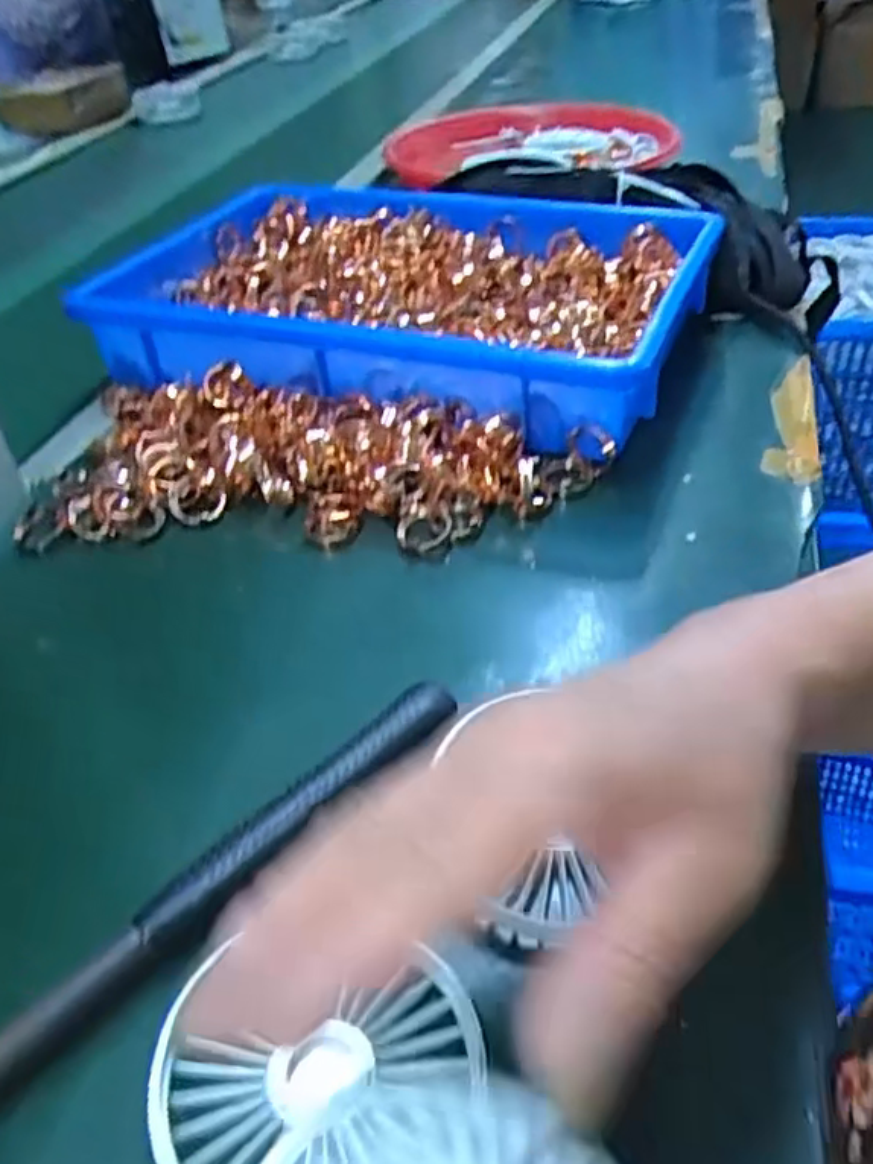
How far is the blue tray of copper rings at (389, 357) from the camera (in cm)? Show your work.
Endpoints: (70, 291), (676, 341)
Actual size ≈ 39.4 cm
Size in the image = √((676 - 70)² + (341 - 291)²) = 608 px
Focal length ≈ 890 px
Depth = focal length × actual size / size in the image = 890 × 39.4 / 608 = 57.7 cm
